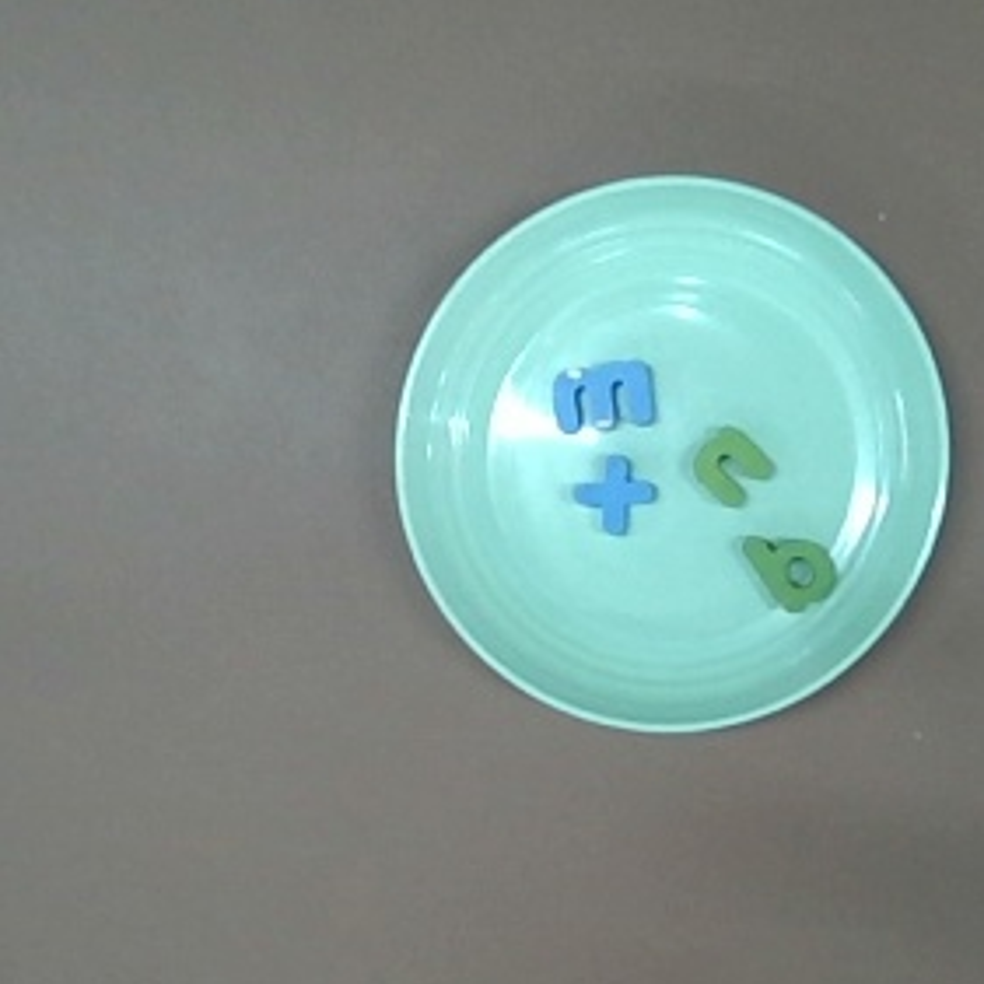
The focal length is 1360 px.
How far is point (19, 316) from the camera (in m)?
0.537
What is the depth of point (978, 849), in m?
0.520
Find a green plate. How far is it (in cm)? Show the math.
Pixel: (674, 421)
Endpoints: (397, 455), (947, 455)
Size in pixels = 947 − 397 = 550 px
Actual size ≈ 19.9 cm
Depth = focal length × actual size ÷ size in pixels = 1360 × 19.9 ÷ 550 = 49.2 cm
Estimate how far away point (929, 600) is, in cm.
51.2
